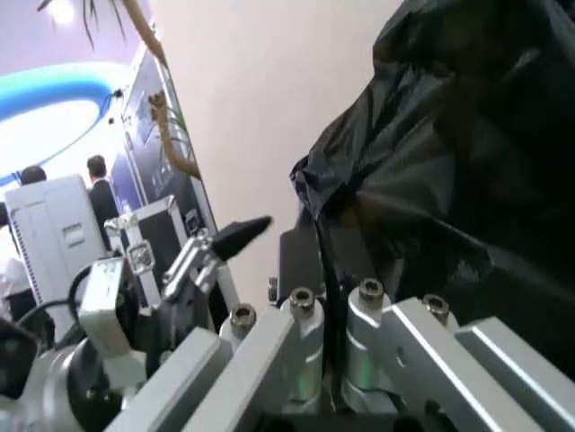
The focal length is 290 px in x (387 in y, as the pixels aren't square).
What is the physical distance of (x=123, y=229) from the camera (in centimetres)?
98.6

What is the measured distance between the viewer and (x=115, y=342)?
214 mm

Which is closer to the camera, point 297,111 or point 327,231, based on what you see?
point 327,231

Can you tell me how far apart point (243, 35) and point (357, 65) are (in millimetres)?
220

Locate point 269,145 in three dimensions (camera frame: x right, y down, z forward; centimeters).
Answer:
(-2.5, -9.2, 49.2)

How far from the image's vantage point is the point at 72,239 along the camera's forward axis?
4.412 feet

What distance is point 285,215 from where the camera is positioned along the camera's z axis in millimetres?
503

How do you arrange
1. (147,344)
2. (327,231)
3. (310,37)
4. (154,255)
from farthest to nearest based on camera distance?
(154,255) → (310,37) → (147,344) → (327,231)

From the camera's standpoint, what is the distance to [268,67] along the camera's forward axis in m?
0.45

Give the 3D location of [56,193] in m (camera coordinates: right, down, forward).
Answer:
(-1.060, -0.087, 1.337)

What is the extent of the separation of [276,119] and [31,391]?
1.232 ft

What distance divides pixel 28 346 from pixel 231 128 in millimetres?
398

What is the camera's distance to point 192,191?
1.41 metres

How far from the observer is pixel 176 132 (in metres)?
1.24

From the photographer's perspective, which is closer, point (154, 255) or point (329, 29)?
point (329, 29)

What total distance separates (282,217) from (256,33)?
0.741 feet

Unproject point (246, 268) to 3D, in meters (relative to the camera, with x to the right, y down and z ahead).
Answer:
(-0.081, 0.082, 0.633)

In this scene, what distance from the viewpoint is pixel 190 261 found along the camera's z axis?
27.8cm

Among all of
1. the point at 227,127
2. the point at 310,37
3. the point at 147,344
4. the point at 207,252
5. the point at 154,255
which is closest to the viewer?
the point at 147,344

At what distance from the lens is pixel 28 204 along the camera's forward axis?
1.28 m

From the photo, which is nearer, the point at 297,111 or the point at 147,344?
the point at 147,344

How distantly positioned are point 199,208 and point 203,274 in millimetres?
1189

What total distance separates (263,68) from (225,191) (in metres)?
0.23
